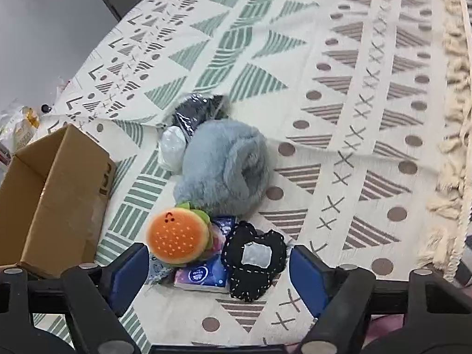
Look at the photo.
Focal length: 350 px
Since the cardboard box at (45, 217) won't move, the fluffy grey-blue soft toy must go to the left in the image to meet it.
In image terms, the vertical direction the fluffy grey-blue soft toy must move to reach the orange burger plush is down.
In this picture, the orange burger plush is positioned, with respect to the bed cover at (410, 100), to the left.
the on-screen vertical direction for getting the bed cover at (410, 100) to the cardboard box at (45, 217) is down
